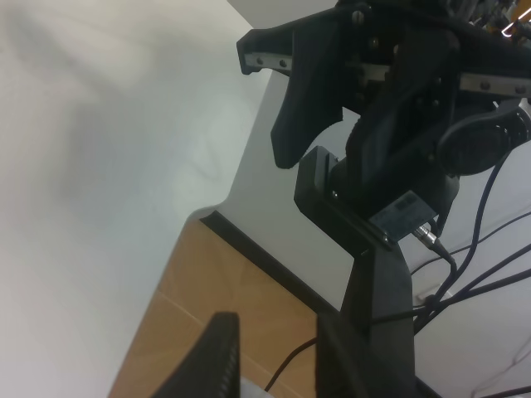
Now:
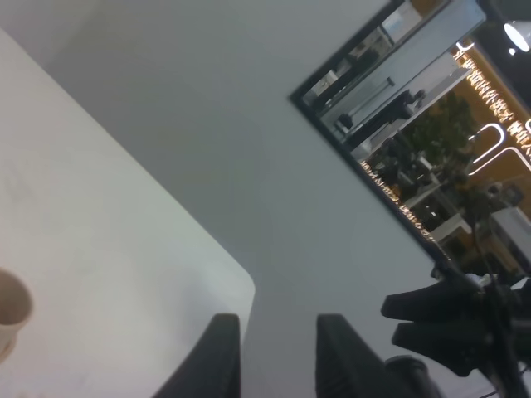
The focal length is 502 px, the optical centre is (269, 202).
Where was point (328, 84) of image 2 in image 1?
out of view
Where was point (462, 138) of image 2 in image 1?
out of view
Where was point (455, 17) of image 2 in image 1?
out of view
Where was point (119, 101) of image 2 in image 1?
out of view
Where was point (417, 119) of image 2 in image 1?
out of view
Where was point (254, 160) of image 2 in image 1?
out of view
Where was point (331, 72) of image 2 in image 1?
out of view
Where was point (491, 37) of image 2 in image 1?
out of view
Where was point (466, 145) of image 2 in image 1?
out of view
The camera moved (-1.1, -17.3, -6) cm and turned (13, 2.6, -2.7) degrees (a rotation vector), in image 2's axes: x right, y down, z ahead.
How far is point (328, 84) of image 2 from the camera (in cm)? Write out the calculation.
Match in image 1: out of view, so can't triangulate
Depth by eye ~ 111.2 cm
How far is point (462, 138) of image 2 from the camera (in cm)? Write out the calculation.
Match in image 1: out of view, so can't triangulate
Depth by eye ~ 113.2 cm
